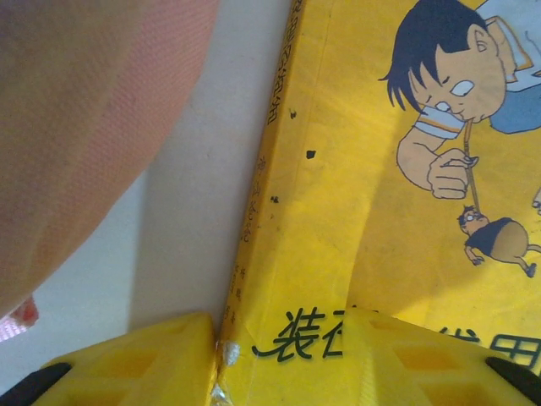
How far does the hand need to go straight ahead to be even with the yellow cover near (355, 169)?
0.7 inches
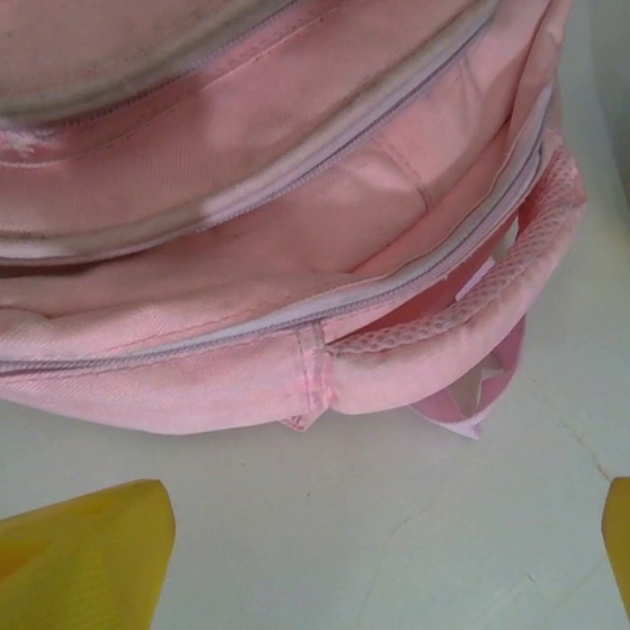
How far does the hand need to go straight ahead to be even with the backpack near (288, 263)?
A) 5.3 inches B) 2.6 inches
B) 2.6 inches
